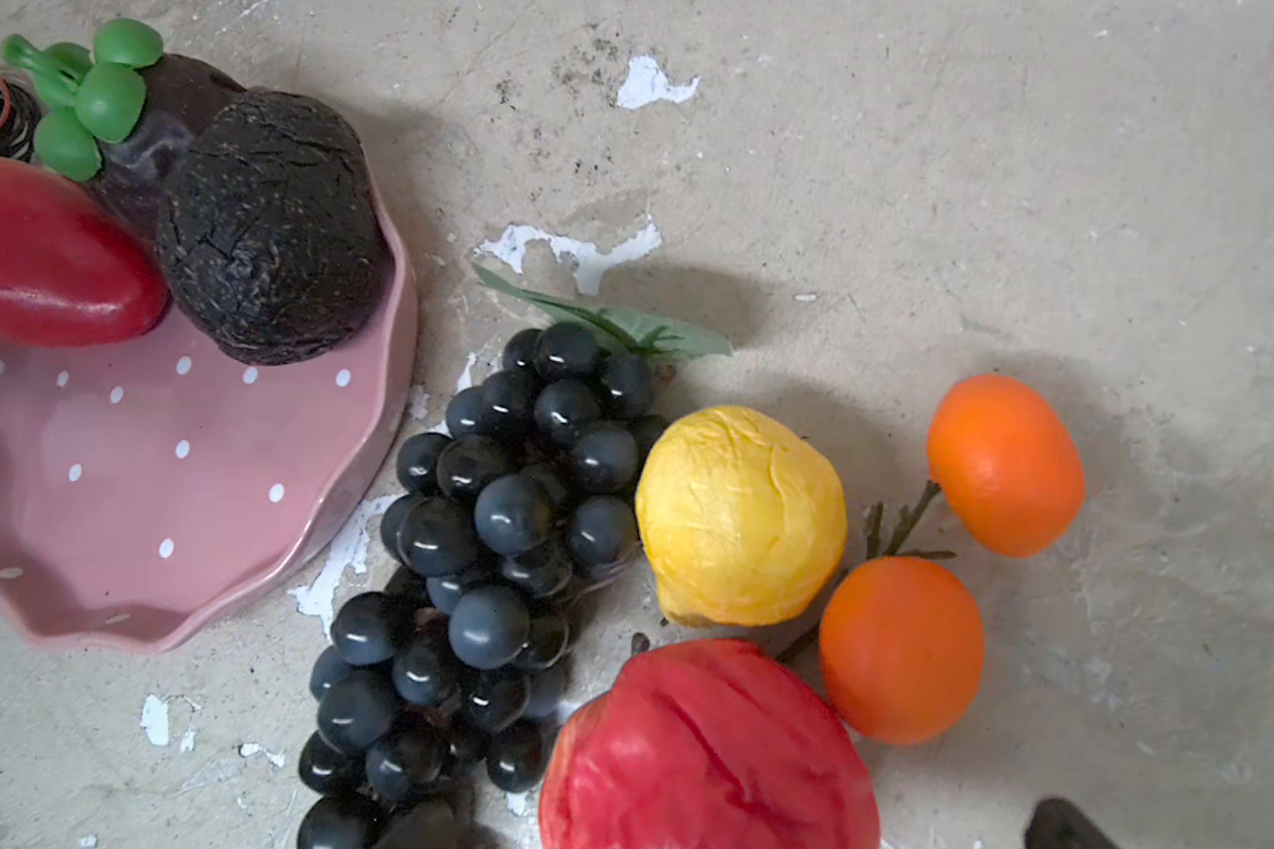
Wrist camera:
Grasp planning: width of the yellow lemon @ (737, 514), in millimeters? 52 millimeters
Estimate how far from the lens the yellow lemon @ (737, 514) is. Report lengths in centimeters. I'd estimate 15.9 centimeters.
